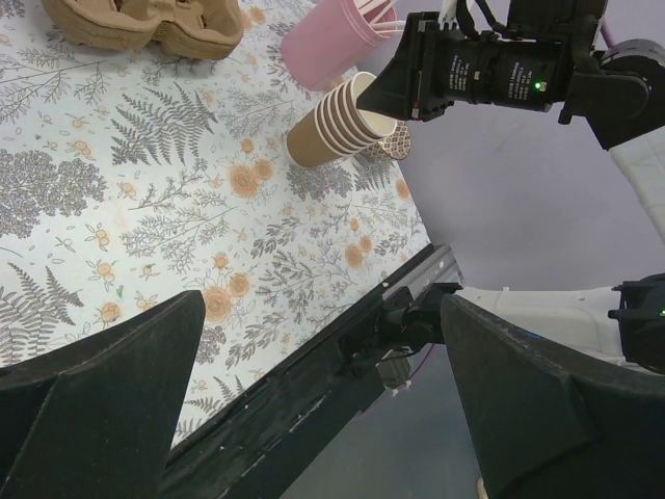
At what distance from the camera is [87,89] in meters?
0.44

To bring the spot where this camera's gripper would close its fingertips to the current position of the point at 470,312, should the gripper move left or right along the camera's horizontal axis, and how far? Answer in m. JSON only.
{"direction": "right", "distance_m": 0.045}

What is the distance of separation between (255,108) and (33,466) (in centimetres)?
58.4

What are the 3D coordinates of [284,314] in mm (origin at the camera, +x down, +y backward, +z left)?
(82, -550, 54)

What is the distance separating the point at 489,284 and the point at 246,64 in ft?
2.05

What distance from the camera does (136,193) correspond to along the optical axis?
1.477 ft

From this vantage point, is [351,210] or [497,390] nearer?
[497,390]

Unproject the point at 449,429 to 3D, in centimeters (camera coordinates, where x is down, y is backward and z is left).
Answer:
(32.4, -74.4, -23.0)

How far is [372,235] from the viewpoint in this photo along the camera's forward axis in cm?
71.1

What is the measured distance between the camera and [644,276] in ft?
2.19

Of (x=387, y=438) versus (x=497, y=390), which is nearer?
(x=497, y=390)

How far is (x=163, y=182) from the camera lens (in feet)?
1.55

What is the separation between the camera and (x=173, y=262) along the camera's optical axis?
0.46 meters

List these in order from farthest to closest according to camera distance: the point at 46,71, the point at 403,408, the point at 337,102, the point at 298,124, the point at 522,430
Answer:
the point at 403,408 → the point at 298,124 → the point at 337,102 → the point at 46,71 → the point at 522,430

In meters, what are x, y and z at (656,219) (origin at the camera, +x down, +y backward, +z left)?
(-0.029, -0.352, -0.290)

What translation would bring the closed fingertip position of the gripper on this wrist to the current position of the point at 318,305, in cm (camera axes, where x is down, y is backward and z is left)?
(5.7, -44.6, 0.7)

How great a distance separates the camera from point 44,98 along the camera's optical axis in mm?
407

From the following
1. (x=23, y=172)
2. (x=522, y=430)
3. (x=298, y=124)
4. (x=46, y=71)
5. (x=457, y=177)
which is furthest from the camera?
(x=457, y=177)

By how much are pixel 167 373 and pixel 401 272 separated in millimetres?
656

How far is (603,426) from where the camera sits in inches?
2.46

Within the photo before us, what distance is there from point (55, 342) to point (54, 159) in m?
0.18

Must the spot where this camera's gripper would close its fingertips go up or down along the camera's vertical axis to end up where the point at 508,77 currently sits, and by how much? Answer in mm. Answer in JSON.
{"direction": "up", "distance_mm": 172}

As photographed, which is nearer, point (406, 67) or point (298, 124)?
point (406, 67)

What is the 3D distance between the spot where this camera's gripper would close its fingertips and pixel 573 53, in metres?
0.32

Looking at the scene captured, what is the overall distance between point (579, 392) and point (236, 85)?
1.963 ft

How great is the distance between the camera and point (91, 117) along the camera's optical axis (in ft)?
1.43

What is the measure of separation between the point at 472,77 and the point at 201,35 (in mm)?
306
